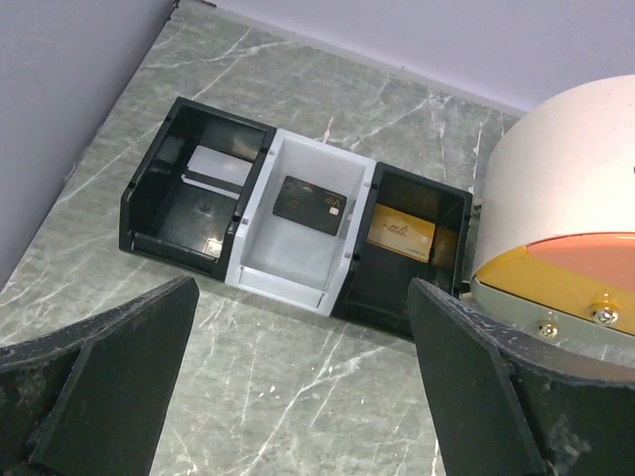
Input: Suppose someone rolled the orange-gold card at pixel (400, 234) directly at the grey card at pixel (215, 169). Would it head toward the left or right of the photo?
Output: Left.
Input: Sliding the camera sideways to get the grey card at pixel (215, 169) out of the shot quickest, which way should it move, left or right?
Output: Right.
